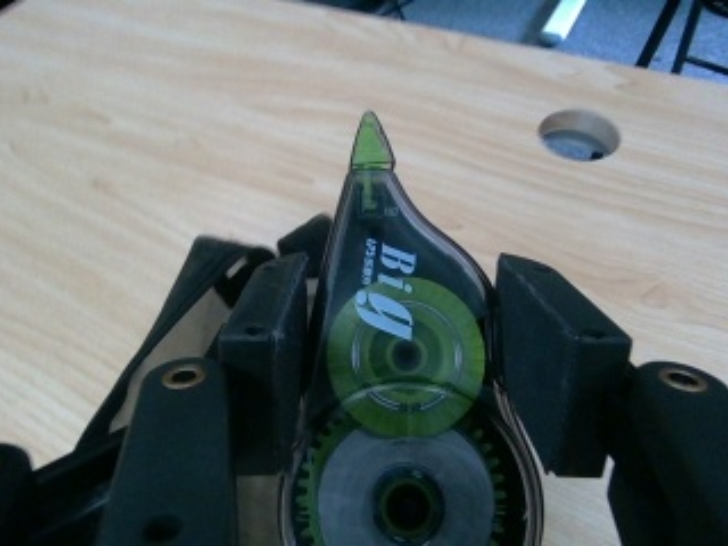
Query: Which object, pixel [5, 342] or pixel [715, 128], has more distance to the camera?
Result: pixel [715, 128]
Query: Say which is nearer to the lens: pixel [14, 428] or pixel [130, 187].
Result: pixel [14, 428]
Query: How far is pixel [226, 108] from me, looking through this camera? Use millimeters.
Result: 365
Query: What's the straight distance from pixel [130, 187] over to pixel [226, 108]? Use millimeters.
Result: 93
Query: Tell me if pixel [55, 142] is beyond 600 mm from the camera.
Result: nope
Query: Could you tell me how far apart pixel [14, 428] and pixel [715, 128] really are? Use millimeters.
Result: 433
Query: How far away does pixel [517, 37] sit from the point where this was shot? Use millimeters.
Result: 1441
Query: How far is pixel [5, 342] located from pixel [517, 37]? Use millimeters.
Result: 1522
